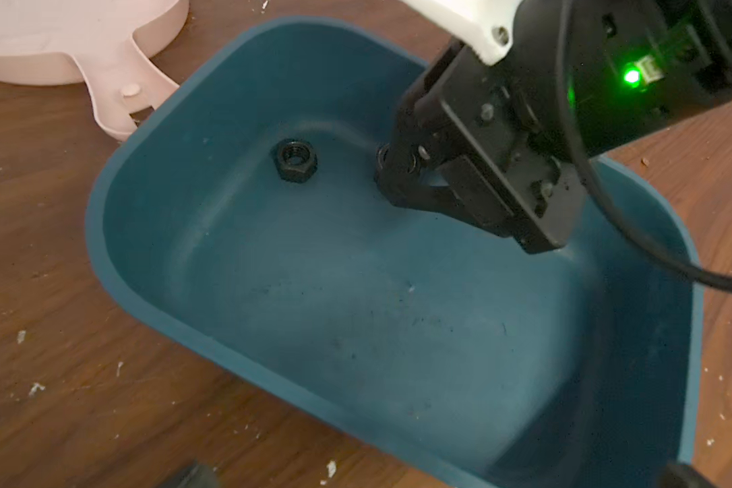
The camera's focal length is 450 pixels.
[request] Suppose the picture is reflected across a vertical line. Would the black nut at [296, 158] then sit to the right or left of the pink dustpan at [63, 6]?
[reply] Left
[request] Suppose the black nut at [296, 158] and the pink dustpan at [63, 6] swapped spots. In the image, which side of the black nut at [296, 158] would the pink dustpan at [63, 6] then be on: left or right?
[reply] Right
